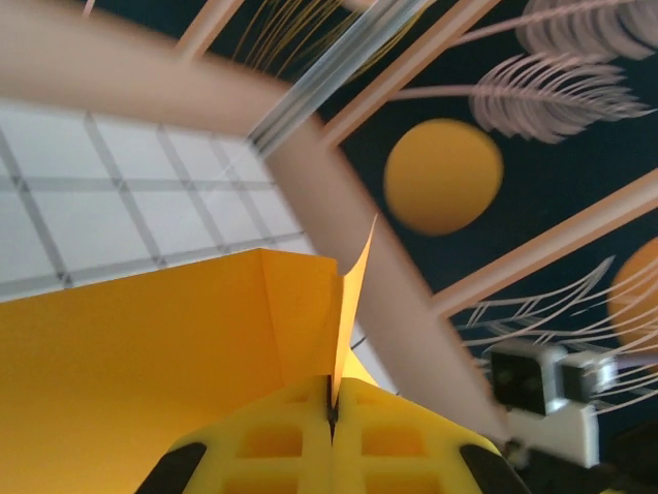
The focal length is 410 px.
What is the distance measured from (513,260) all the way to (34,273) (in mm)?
596

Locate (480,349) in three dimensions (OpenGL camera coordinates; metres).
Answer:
(0.242, -0.164, -0.649)

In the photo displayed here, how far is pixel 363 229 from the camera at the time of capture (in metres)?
0.719

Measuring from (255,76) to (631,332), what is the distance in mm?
652

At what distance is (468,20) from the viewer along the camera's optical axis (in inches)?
24.00

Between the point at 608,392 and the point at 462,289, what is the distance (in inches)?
9.55

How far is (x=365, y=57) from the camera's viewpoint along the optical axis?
0.677 meters

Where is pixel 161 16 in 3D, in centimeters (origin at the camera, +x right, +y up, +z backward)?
(-18.3, 25.3, -44.3)

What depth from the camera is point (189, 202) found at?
0.526 meters

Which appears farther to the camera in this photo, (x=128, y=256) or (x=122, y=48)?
(x=122, y=48)

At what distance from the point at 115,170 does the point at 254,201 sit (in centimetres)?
22.2

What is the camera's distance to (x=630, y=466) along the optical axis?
26.8cm

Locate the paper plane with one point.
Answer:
(153,361)

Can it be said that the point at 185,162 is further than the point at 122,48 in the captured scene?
Yes

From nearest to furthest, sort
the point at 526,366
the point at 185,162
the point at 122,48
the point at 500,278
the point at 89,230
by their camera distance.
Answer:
1. the point at 526,366
2. the point at 89,230
3. the point at 122,48
4. the point at 185,162
5. the point at 500,278

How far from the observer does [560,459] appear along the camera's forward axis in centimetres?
24.5

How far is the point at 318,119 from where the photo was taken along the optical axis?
2.425 ft

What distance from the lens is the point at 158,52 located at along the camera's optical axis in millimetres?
481
